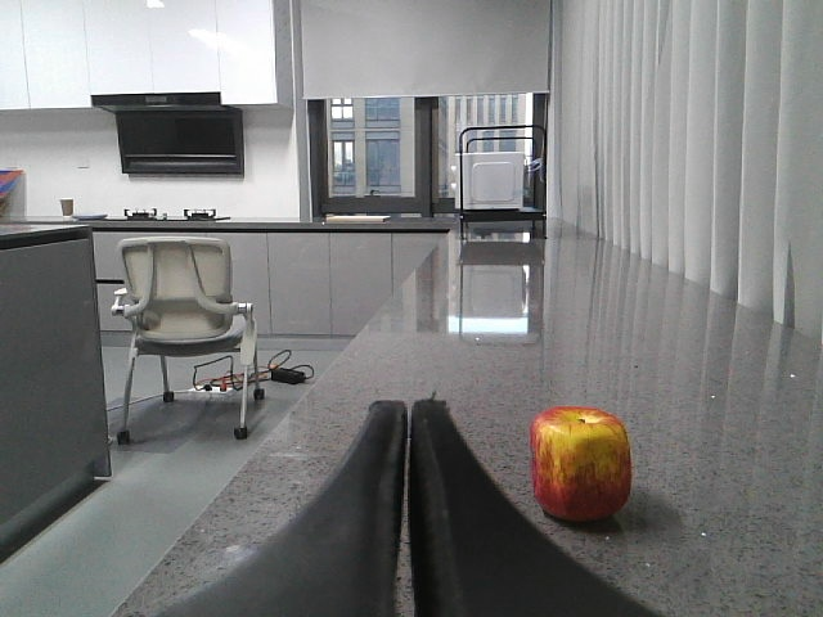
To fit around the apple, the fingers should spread 0.06 m.
